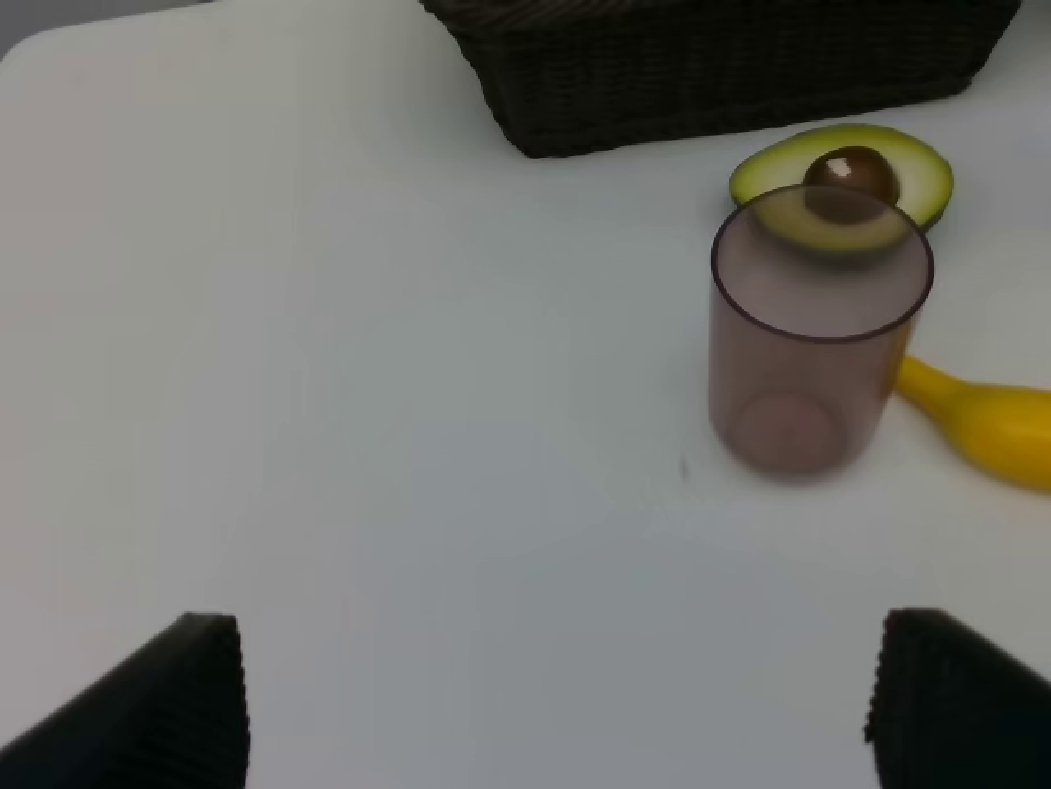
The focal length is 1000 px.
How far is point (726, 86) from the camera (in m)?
0.462
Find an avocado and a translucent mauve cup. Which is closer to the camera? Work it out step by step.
Avocado: at (881, 163), depth: about 41.3 cm
Translucent mauve cup: at (815, 299), depth: about 34.5 cm
Compare the depths: 34.5 < 41.3
Closer to the camera: translucent mauve cup
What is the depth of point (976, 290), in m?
0.420
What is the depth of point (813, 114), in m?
0.485
